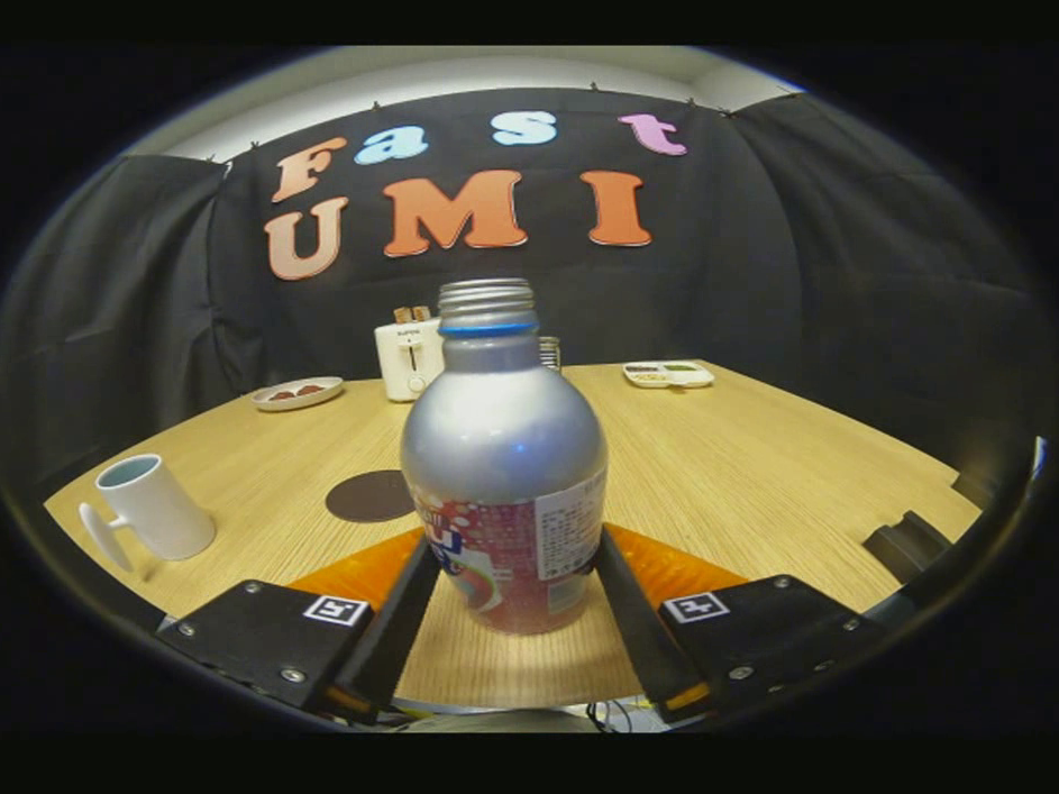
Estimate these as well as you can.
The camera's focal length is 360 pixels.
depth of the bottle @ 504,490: 4 in
